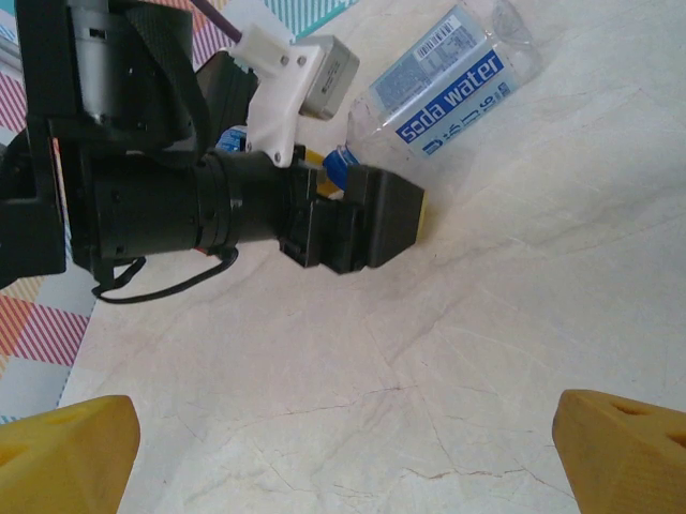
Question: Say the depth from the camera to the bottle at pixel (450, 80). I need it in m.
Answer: Roughly 0.271 m from the viewpoint.

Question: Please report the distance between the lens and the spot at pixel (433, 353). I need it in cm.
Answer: I'd estimate 25.2 cm.

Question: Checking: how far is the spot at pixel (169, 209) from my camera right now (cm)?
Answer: That's 21.1 cm.

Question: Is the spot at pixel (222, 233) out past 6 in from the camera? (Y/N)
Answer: Y

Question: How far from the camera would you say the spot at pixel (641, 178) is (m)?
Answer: Depth: 0.211 m.

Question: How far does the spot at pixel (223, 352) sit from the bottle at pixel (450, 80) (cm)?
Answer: ~30.3 cm

